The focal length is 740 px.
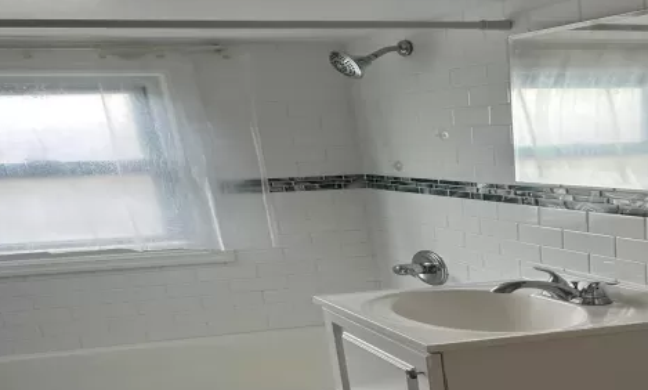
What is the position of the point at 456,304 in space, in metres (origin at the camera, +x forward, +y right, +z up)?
(2.22, 0.41, -0.34)

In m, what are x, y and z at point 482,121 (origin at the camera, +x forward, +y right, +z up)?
(2.57, 0.56, 0.26)

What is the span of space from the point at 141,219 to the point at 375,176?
107 centimetres

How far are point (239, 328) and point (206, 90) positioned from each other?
3.66 ft

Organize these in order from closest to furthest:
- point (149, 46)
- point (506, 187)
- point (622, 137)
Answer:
point (622, 137) < point (506, 187) < point (149, 46)

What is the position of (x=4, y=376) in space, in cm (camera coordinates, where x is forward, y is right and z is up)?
(333, -140, -80)

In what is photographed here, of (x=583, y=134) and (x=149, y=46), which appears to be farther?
(x=149, y=46)

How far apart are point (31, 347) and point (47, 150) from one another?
0.90 meters

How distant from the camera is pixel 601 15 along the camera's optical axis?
6.56ft

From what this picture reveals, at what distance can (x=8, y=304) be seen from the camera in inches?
132

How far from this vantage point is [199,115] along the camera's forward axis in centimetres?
334

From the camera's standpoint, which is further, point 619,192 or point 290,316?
point 290,316

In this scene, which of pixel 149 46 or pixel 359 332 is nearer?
pixel 359 332

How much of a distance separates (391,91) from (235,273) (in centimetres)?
112

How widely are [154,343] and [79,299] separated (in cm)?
38

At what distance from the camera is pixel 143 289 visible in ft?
11.3

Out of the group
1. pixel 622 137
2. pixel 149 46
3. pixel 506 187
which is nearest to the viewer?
pixel 622 137

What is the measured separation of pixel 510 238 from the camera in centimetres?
248

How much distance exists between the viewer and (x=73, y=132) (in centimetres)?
323

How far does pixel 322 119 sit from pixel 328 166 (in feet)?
0.73

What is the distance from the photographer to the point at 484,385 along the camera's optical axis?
1.74 metres

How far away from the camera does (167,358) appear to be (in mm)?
3429

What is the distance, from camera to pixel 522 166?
233 centimetres
